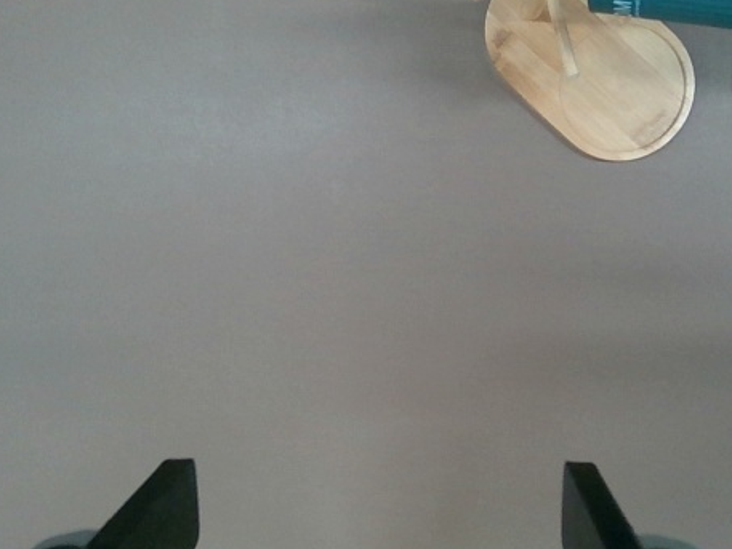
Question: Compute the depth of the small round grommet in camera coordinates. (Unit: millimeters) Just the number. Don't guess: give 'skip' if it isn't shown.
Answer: skip

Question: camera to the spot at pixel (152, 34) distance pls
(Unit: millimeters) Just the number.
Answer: 624

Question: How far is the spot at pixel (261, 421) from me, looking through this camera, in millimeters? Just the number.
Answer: 672

